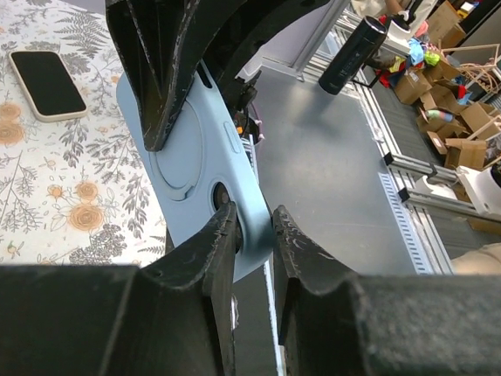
[request] For this image, determine the depth of the phone @ <52, 95>.
a: 228.1 centimetres
b: 53.2 centimetres
c: 140.4 centimetres
d: 86.4 centimetres
[reply] b
[request] Jaw opening for the phone @ <52, 95>?
a: 8.1 centimetres
b: 13.7 centimetres
c: 39.5 centimetres
d: 23.3 centimetres
[reply] a
[request] Checking: how far is the cloth @ <369, 3> from my camera right now?
a: 244.8 centimetres
b: 149.6 centimetres
[reply] b
[request] How much distance lies between the cloth @ <369, 3> and the phone @ <52, 95>, point to point?
a: 140.9 centimetres
b: 282.1 centimetres
c: 564.9 centimetres
[reply] a
